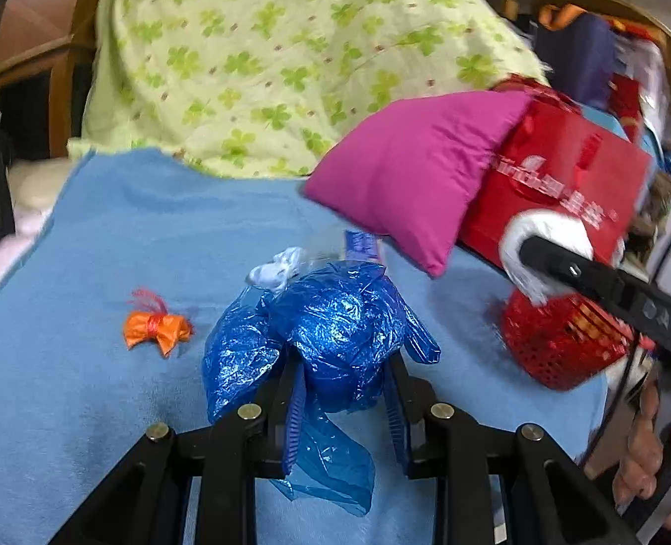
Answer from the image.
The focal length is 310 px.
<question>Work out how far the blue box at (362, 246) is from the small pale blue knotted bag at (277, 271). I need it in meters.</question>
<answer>0.114m</answer>
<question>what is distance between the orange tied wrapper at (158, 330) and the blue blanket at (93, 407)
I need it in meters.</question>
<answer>0.101m</answer>
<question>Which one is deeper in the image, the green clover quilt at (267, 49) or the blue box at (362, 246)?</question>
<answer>the green clover quilt</answer>
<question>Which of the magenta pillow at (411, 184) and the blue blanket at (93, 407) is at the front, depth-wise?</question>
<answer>the blue blanket</answer>
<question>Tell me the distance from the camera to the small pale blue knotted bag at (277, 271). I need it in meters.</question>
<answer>0.340m</answer>
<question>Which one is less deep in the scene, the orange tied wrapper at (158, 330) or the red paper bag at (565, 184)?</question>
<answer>the orange tied wrapper</answer>
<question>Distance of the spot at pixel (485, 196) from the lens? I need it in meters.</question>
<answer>0.503m</answer>
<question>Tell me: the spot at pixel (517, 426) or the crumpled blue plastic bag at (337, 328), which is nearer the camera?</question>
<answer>the crumpled blue plastic bag at (337, 328)</answer>
